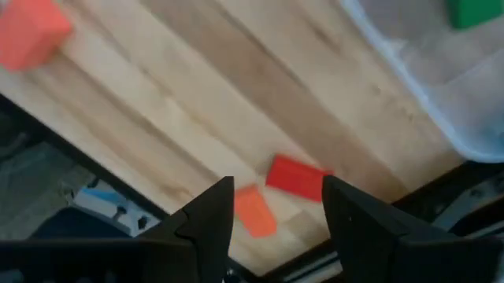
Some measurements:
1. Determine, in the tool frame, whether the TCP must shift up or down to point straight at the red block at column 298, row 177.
In the gripper frame, the vertical direction toward the red block at column 298, row 177 is down.
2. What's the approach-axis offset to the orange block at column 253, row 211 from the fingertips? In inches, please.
Around 5.9 in forward.
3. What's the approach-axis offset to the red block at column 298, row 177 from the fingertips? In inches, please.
Around 5.1 in forward.
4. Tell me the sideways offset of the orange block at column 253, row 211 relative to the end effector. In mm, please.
Roughly 14 mm left for the orange block at column 253, row 211.
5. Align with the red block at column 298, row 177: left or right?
Right!
